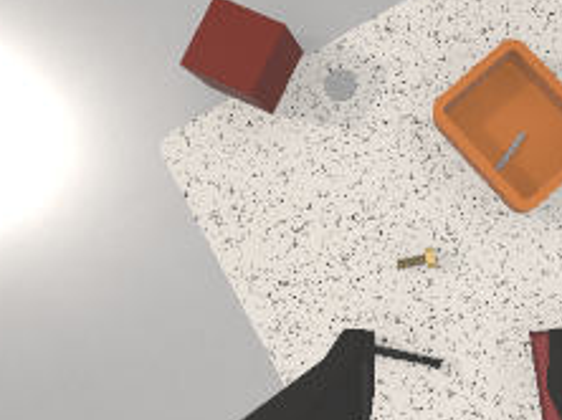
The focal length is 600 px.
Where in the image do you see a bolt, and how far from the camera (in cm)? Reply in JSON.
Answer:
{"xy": [418, 259], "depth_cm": 39.1}

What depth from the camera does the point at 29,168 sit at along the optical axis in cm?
47.9

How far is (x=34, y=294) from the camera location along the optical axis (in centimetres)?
46.8

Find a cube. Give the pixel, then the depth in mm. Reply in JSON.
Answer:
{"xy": [244, 54], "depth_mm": 390}

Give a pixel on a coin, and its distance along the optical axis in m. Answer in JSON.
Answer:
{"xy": [340, 84], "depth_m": 0.422}

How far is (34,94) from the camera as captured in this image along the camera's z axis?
48.4cm

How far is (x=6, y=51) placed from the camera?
0.493 metres

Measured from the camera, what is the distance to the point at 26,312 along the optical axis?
1.537 feet

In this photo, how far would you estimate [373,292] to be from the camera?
40.5 centimetres

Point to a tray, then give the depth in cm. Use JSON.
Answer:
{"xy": [512, 112], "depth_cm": 38.7}

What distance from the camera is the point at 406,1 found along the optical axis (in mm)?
417
